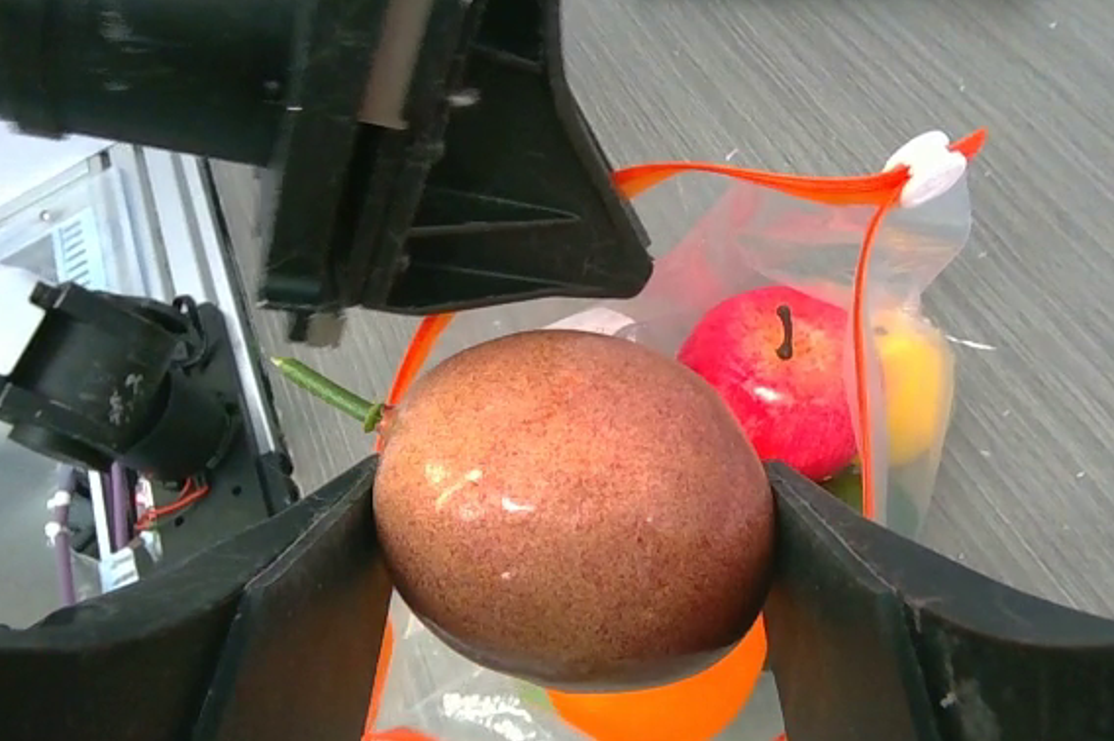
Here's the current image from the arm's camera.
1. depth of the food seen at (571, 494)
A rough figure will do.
11cm
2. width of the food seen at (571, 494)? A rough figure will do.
6cm
